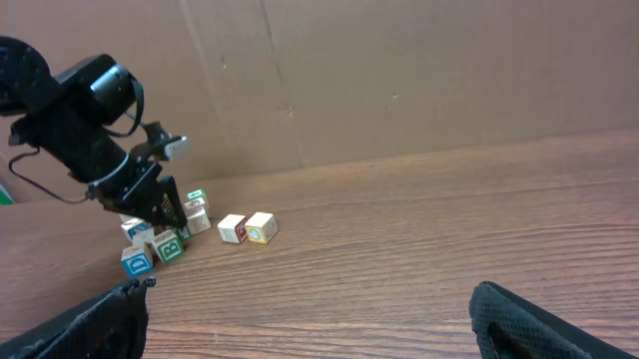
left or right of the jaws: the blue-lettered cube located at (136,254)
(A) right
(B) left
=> B
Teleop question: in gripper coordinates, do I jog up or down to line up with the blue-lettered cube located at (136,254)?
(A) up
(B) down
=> B
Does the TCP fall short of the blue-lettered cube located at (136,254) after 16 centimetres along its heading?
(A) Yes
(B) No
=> A
